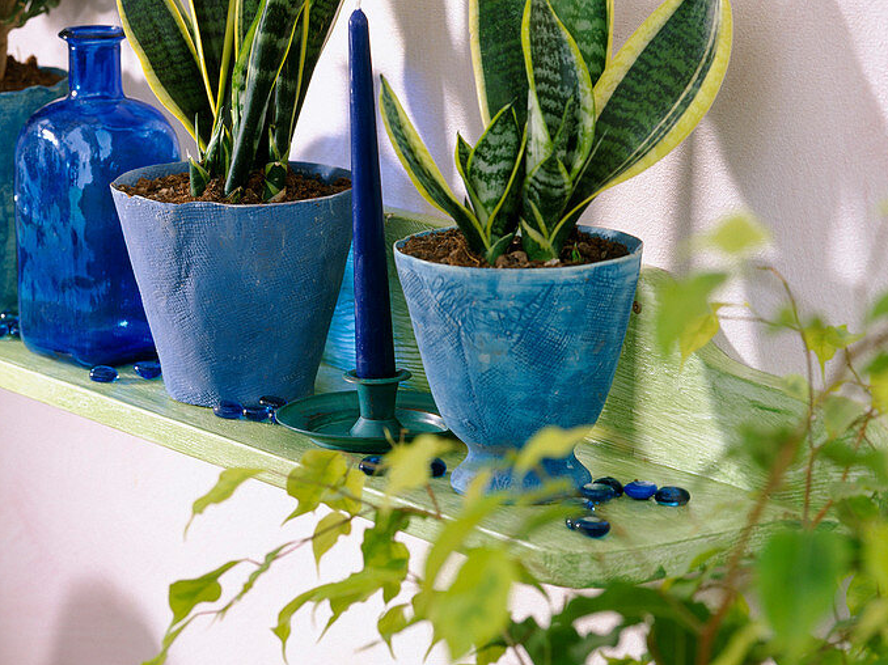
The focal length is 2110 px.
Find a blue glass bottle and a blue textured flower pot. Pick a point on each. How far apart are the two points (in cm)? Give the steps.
Blue glass bottle: pixel (84, 207), depth ≈ 145.7 cm
Blue textured flower pot: pixel (519, 350), depth ≈ 116.7 cm
Offset in the image plane ≈ 27.3 cm
Depth offset = 145.7 - 116.7 = 29.0 cm
Total distance = sqrt(offset in the image plane^2 + depth offset^2) = sqrt(27.3^2 + 29.0^2) = 39.8 cm
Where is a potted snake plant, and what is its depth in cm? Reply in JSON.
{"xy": [250, 83], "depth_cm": 130.6}
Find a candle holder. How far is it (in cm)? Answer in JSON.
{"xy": [364, 415], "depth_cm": 130.7}
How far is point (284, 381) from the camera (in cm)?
133.9
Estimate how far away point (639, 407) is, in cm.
127.1
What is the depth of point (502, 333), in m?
1.17
